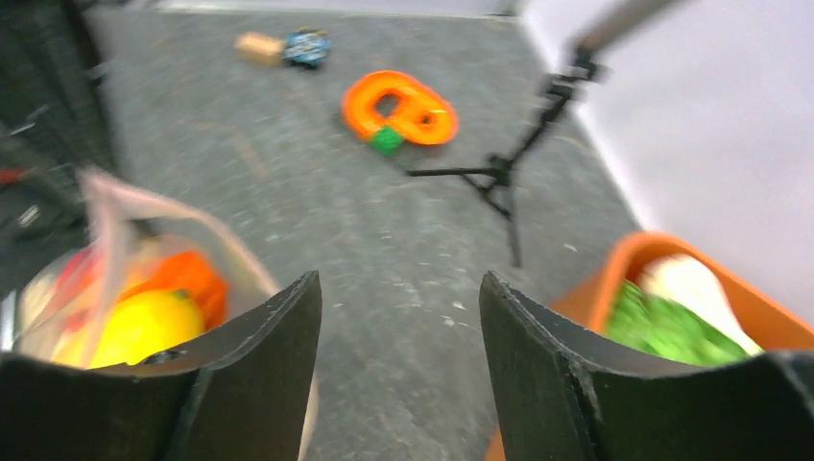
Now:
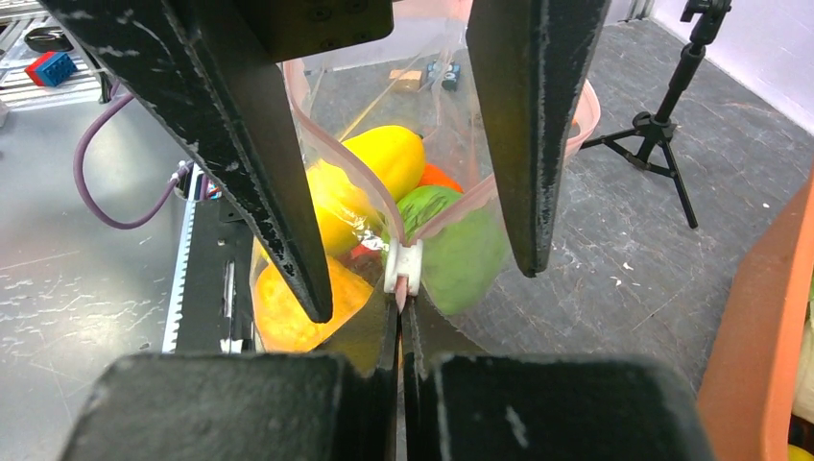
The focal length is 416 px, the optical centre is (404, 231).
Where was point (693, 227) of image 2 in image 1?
[517, 266]
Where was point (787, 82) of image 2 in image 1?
[607, 126]
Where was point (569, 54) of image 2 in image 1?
moved
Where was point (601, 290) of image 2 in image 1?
[433, 330]
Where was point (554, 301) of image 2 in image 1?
[391, 342]
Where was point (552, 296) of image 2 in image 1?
[390, 337]
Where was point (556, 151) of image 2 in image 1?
moved
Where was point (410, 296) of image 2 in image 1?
moved
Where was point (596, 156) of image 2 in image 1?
[451, 181]
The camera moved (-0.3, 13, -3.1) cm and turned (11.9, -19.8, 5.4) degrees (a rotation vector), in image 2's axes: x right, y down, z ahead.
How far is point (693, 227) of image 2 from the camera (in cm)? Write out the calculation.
Same point in image 1: (517, 266)
Lens distortion: small
Without the rotation = (517, 266) rotated by (-11.9, 19.8, -5.4) degrees = (713, 350)
Parallax in y = 350 − 227 = 123 px
Pixels from centre = 350 − 231 = 119 px
Depth = (focal length × move down − pixels from centre × move ahead) ÷ parallax = (416 × 13 − 119 × (-3.1)) ÷ 123 = (5408 − (-368.9)) ÷ 123 = 5776.9 ÷ 123 = 47.0 cm
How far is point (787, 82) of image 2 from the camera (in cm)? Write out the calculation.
Same point in image 1: (607, 126)
Lens distortion: small
Without the rotation = (607, 126) rotated by (-11.9, 19.8, -5.4) degrees = (806, 169)
Parallax in y = 169 − 82 = 87 px
Pixels from centre = 169 − 231 = -62 px
Depth = (focal length × move down − pixels from centre × move ahead) ÷ parallax = (416 × 13 − (-62) × (-3.1)) ÷ 87 = (5408 − 192.2) ÷ 87 = 5215.8 ÷ 87 = 60.0 cm
